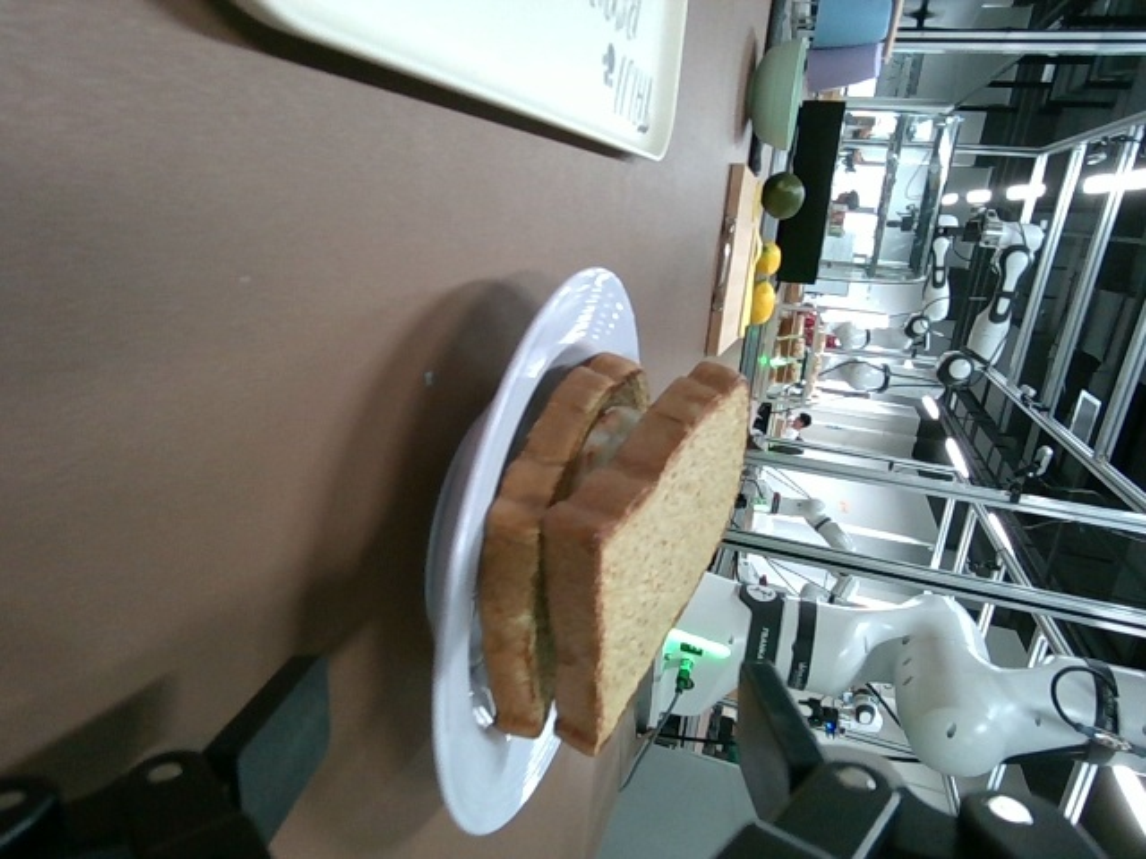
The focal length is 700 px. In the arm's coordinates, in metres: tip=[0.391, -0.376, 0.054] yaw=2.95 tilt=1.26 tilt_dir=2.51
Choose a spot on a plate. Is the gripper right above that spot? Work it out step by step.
Plate: pixel (491, 770)
Spot straight below the gripper: (308, 636)
Error right in the image ≈ 0.036 m
Error up in the image ≈ -0.091 m
Image right, in the arm's axes = (cos(yaw), sin(yaw)) = (cos(2.95), sin(2.95)) = (-0.982, 0.190)
Image up, in the arm's axes = (-sin(yaw), cos(yaw)) = (-0.190, -0.982)
Move = error right × image right + error up × image up = 0.036 × (-0.982, 0.190) + (-0.091) × (-0.190, -0.982) = (-0.018, 0.096) m
Target = tip + move = (0.391, -0.376) + (-0.018, 0.096) = (0.373, -0.280) m
Distance to move = √((-0.018)² + 0.096²) = 0.098 m
Lined up (within 0.02 m)? 0.098 ≥ 0.02, so no
